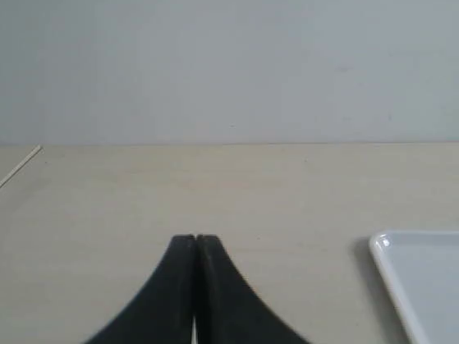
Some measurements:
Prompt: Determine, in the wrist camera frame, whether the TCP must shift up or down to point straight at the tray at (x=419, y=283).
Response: Down.

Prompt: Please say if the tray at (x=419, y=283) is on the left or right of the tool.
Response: Right, as far as I can tell.

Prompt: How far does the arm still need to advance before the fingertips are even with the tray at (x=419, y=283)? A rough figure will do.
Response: 9 inches forward.

